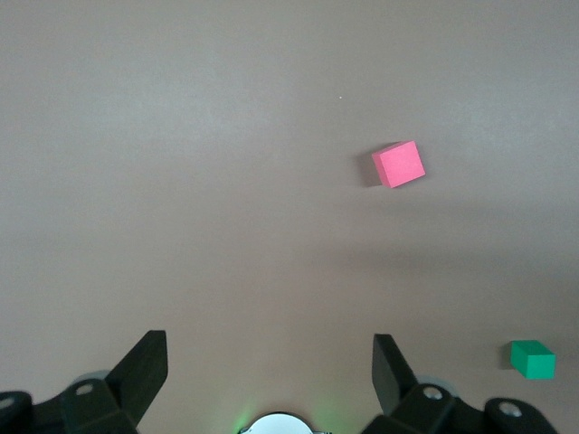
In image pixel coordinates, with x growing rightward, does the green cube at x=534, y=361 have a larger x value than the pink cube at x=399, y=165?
Yes.
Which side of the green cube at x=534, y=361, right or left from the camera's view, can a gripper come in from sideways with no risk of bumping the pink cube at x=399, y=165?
Right.
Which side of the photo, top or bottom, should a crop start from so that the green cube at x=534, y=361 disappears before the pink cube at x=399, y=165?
Bottom.
